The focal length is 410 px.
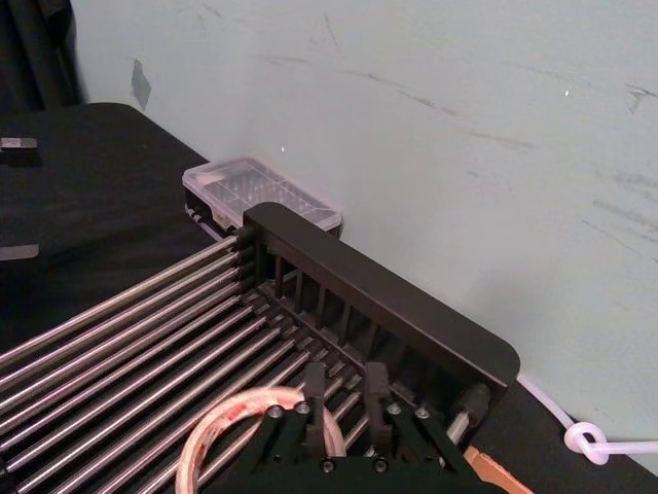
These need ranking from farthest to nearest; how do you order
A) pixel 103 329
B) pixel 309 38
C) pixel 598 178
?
pixel 309 38, pixel 103 329, pixel 598 178

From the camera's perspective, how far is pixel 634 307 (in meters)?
0.24

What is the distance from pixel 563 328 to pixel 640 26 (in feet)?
0.60

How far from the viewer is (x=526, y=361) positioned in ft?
1.03

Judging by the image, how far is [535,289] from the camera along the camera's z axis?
28.4 cm

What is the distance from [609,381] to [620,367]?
1.5 centimetres

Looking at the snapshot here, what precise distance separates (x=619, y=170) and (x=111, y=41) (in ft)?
2.42

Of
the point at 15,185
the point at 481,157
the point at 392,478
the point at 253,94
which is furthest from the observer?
the point at 15,185

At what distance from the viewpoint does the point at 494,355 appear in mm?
226

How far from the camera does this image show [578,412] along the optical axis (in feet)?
0.97

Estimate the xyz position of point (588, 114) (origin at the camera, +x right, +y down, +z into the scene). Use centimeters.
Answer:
(14.0, -7.5, 21.9)

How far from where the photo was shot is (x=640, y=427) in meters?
0.27

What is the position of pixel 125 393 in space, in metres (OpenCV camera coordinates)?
(-0.136, 0.093, 0.266)

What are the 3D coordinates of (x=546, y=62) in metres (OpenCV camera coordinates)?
(0.120, -0.106, 0.223)

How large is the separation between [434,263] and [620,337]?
0.450 feet

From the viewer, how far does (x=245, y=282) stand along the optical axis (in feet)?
1.10

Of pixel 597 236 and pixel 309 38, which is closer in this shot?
pixel 597 236

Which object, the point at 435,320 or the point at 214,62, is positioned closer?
the point at 435,320

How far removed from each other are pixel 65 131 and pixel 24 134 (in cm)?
5.2

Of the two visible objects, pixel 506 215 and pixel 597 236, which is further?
pixel 506 215

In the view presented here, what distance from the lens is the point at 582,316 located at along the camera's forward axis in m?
0.27

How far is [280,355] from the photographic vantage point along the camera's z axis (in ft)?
1.00

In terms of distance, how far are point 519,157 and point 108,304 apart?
0.27 metres
